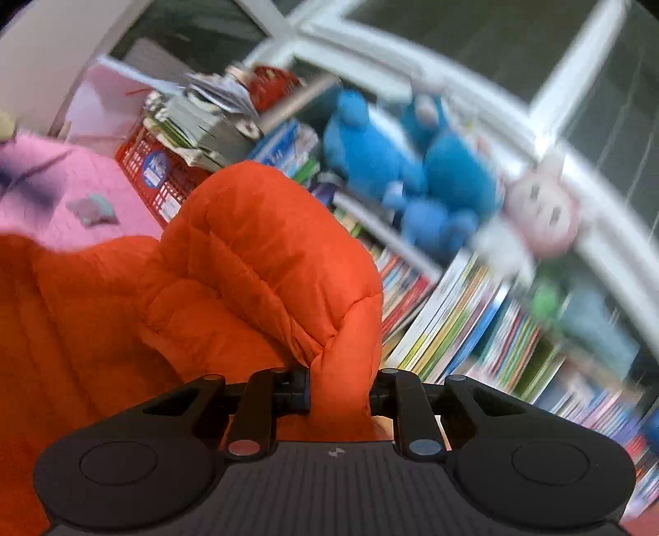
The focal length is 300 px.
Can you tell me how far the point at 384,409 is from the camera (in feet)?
0.323

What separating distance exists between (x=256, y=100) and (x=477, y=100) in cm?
44.4

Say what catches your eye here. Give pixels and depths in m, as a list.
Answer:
- pink bedcover [86, 182]: 0.401 m
- red crate [164, 182]: 0.515 m
- pink plush toy [540, 214]: 0.423 m

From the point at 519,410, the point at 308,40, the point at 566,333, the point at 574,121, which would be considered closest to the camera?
the point at 519,410

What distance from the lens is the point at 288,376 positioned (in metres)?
0.101

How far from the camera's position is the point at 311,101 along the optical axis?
43.8 cm

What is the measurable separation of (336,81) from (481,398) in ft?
1.688

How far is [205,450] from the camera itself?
0.170 feet

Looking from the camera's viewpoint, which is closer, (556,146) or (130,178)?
(556,146)

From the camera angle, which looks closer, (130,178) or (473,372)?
(473,372)

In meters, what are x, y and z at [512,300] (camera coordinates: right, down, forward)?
(0.276, 0.026, 0.426)

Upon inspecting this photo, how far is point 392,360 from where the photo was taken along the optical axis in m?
0.469

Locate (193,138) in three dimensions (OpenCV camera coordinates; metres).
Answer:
(-0.234, -0.239, 0.429)

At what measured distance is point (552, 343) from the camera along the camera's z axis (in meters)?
0.398

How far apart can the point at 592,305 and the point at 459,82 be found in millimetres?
518

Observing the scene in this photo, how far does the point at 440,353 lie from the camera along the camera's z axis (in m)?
0.452

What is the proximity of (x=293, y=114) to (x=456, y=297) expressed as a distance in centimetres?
39.1

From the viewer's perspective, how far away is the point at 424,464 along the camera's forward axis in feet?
0.167
